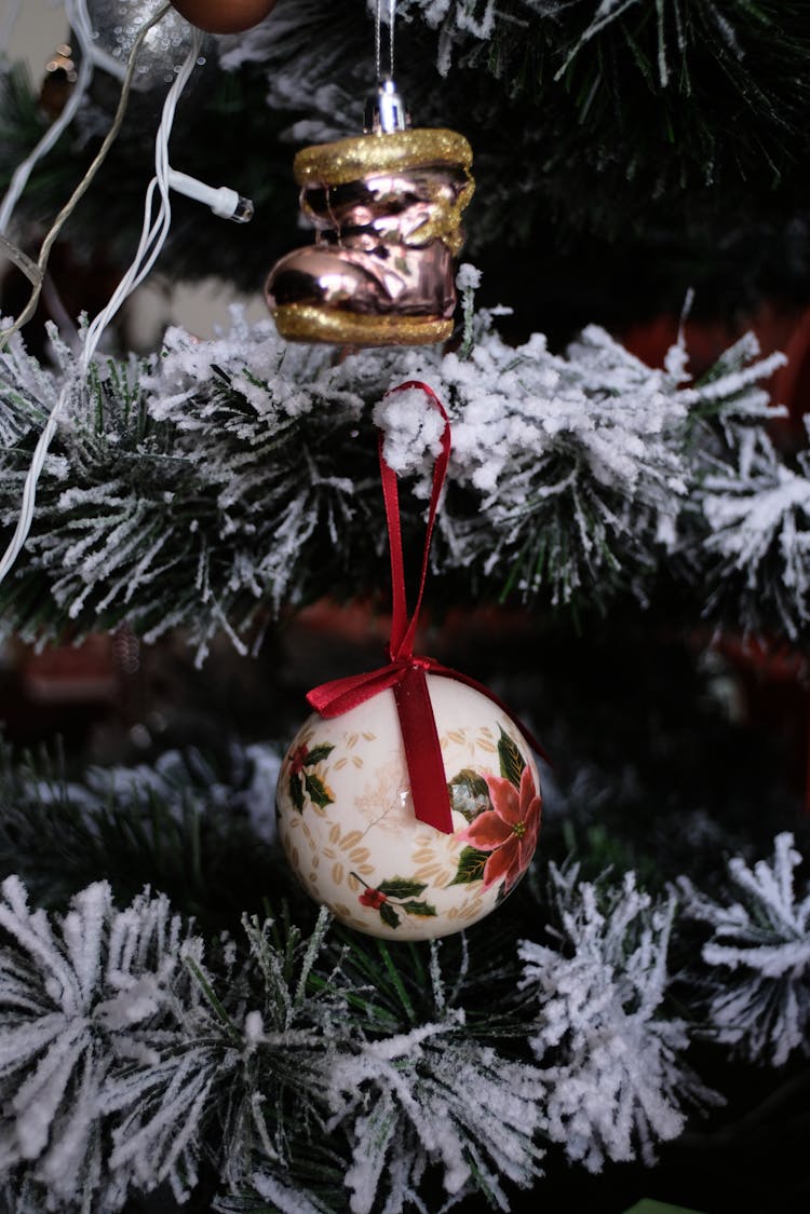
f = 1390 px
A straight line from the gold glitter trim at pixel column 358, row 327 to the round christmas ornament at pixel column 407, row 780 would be 131 millimetres long.
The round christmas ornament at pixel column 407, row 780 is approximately 76 millimetres in width.
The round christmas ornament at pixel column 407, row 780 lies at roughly 401 millimetres from the camera.
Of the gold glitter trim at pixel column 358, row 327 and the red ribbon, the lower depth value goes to the gold glitter trim.
